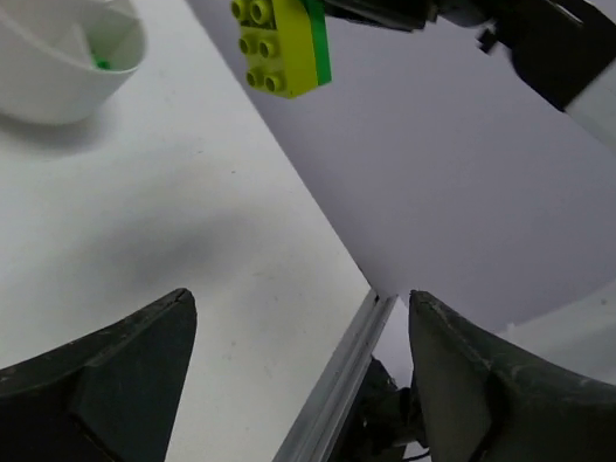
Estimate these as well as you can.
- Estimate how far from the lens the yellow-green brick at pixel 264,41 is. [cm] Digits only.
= 21.2
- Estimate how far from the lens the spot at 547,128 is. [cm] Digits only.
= 64.0
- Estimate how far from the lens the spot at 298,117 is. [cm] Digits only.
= 75.8
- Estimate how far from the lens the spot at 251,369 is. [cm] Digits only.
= 45.6
